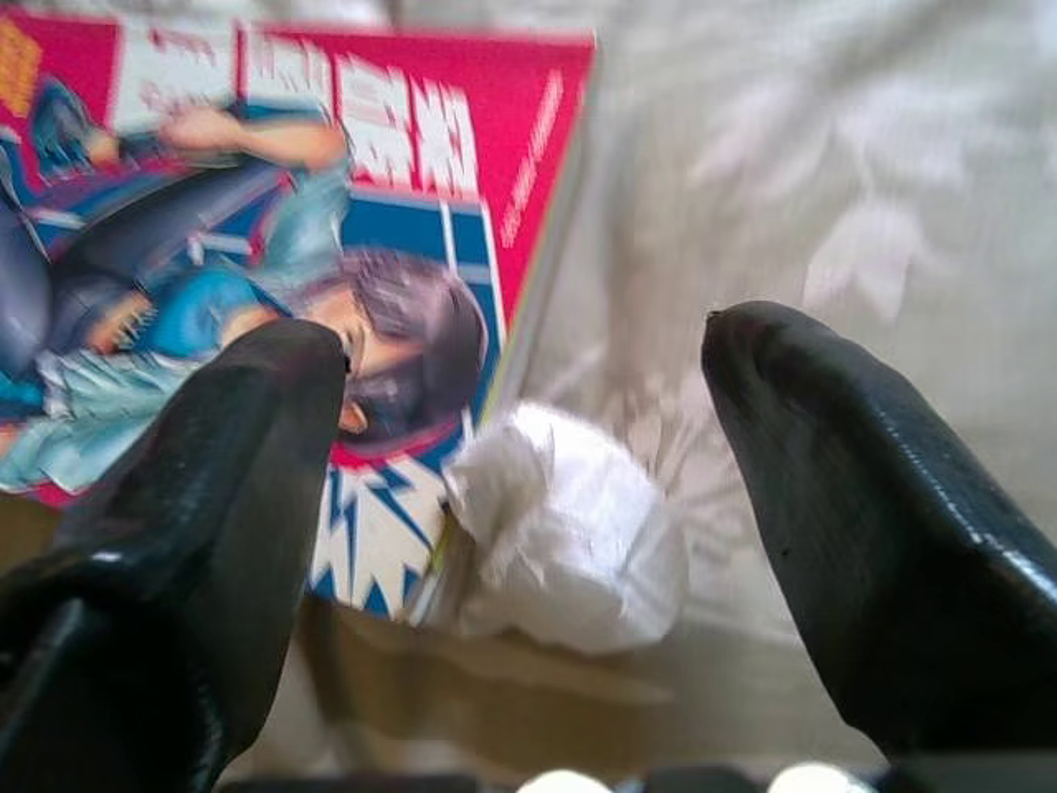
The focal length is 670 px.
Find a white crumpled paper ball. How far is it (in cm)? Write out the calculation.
Position in the image: (570, 531)
Endpoints: (450, 511), (684, 548)
Size in pixels = √((684 − 450)² + (548 − 511)²) = 237 px
Physical size ≈ 4.6 cm
Distance = focal length × physical size ÷ size in pixels = 670 × 4.6 ÷ 237 = 13.0 cm
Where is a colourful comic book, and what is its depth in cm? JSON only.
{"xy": [248, 248], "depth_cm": 17.4}
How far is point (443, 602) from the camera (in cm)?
13.7
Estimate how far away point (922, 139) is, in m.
0.16
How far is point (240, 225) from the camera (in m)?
0.18
